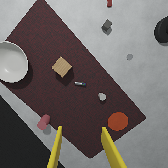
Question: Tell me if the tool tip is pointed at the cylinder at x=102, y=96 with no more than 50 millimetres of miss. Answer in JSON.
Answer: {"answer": false}

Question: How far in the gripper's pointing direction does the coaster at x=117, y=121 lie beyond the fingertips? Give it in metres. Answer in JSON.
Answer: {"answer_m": 0.305}

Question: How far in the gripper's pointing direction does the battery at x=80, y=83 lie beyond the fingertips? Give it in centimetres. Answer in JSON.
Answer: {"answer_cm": 29.1}

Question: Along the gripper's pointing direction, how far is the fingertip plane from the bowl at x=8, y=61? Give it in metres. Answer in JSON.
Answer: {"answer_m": 0.304}

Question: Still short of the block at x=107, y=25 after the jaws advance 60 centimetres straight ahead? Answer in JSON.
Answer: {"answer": false}

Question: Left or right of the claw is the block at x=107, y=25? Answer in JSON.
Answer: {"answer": "right"}

